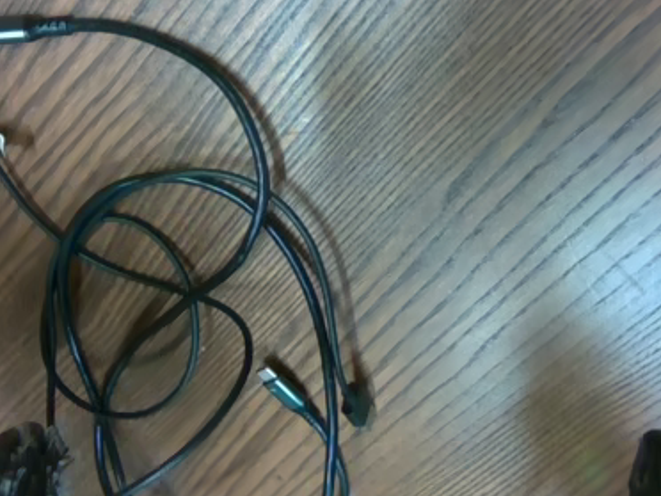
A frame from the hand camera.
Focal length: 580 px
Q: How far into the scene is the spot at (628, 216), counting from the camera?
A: 22.7cm
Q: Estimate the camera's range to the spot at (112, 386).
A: 30.2cm
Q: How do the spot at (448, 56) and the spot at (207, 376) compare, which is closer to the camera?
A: The spot at (448, 56)
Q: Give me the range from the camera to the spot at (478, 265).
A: 24.6cm
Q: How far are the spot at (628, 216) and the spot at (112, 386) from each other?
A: 25.8cm
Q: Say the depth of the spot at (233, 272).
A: 26.5cm
